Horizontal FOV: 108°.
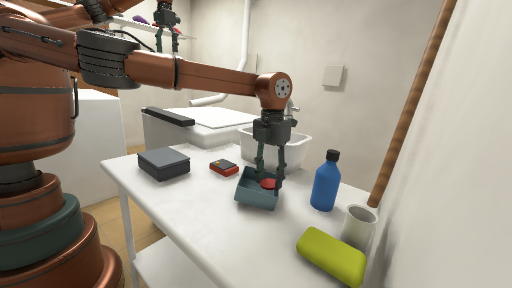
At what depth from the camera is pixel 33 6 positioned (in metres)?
1.97

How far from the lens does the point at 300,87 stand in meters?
2.35

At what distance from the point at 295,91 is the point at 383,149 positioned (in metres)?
1.18

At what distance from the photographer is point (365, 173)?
2085 mm

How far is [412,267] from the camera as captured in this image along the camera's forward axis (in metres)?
0.23

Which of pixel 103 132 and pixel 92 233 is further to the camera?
pixel 103 132

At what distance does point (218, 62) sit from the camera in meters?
3.12

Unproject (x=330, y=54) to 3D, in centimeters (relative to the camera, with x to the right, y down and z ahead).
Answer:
(81.5, -97.9, 206.8)

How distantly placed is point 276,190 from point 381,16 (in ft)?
6.85

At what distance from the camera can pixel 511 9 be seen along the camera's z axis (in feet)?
0.63

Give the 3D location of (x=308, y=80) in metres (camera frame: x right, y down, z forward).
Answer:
(0.630, -0.762, 2.269)

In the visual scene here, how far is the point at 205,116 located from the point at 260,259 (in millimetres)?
1018

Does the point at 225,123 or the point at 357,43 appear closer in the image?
the point at 225,123

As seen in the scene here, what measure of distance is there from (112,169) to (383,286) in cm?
83.8

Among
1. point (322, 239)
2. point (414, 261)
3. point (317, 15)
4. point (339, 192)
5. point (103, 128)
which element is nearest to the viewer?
point (414, 261)

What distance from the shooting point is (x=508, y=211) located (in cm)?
10.4

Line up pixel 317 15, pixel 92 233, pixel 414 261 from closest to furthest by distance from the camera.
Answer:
pixel 414 261 → pixel 92 233 → pixel 317 15

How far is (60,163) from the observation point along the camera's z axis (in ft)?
4.80

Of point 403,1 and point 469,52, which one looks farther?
point 403,1

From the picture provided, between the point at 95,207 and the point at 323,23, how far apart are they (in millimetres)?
2886

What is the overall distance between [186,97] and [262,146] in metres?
3.50

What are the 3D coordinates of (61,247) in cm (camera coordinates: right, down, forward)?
(-80.0, 42.6, 77.8)

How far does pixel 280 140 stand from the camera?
48.4 centimetres
